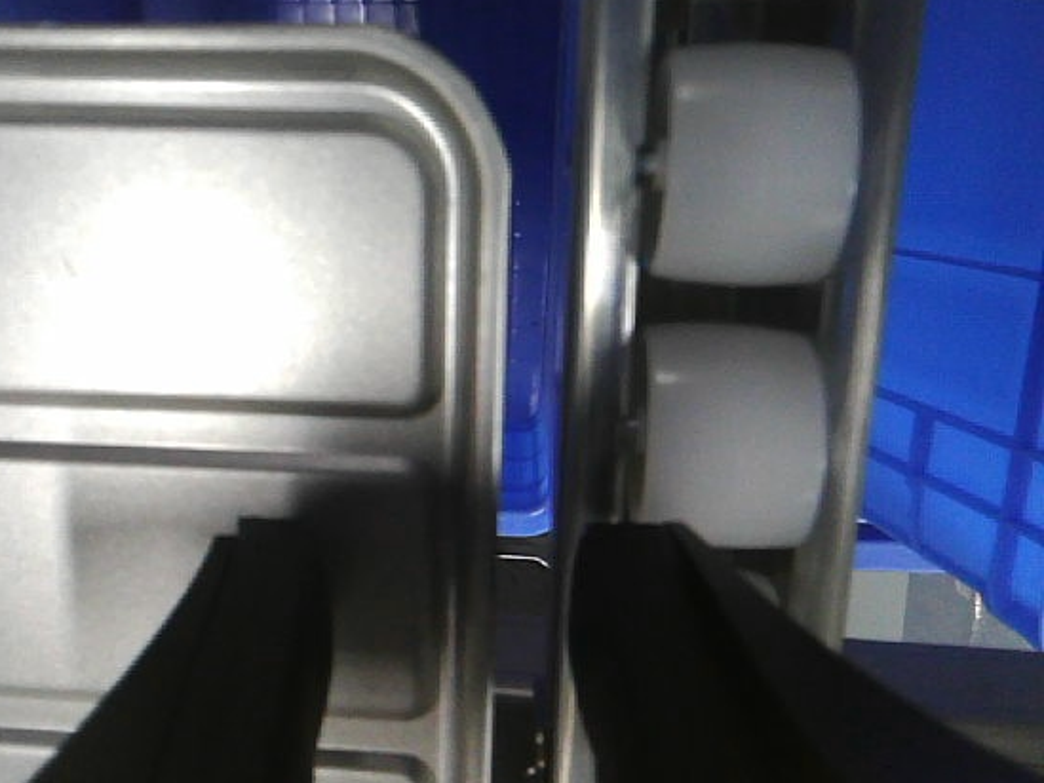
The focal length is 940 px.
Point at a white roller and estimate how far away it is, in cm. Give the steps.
Position in the image: (763, 149)
Endpoints: (750, 284), (767, 45)
Size in the image = sqrt((767 - 750)^2 + (284 - 45)^2) = 240 px
Physical size ≈ 3.0 cm
Distance = focal length * physical size / size in the image = 940 * 3.0 / 240 = 11.8 cm
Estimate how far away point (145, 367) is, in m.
0.123
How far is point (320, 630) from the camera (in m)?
0.105
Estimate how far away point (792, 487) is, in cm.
12.5
